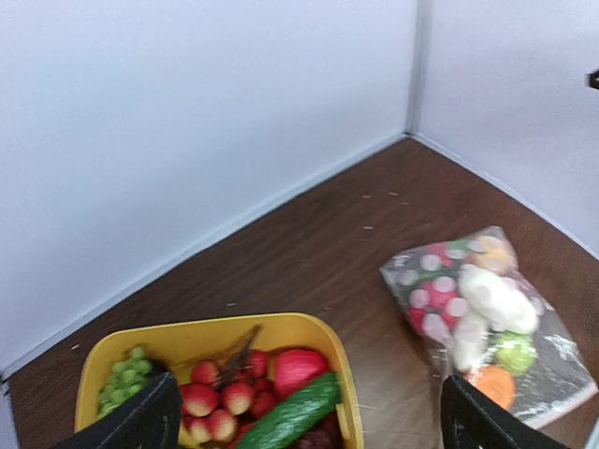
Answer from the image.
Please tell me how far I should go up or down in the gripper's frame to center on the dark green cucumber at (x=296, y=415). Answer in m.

down 0.193 metres

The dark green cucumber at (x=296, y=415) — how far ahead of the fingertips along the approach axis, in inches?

~4.6 inches

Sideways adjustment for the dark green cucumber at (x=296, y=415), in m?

left 0.013 metres

